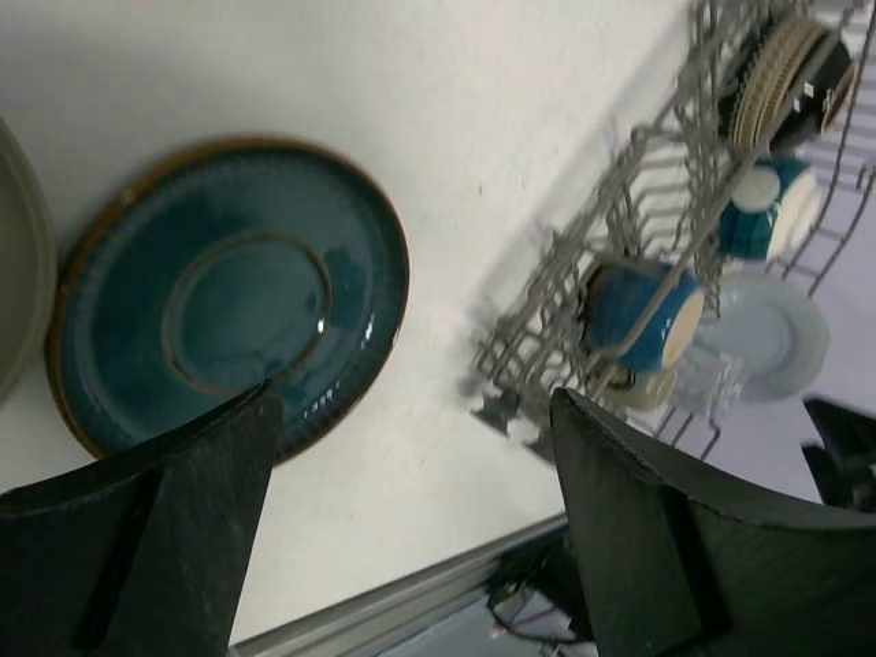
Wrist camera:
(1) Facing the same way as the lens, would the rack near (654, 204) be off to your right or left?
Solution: right
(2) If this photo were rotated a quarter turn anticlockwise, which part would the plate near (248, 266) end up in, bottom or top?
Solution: bottom
